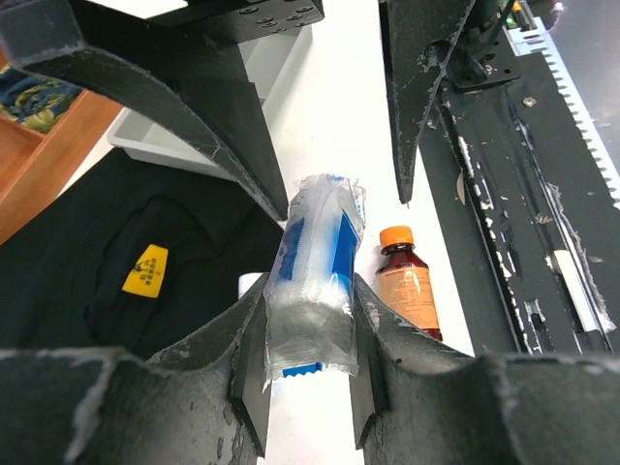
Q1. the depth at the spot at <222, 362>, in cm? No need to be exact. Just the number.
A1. 7

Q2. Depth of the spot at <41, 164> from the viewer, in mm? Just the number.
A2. 391

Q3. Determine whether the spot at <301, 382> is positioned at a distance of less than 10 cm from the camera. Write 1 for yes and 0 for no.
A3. 0

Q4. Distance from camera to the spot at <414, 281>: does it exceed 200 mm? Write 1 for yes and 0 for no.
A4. 1

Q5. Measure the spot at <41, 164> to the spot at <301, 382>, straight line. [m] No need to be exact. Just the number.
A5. 0.35

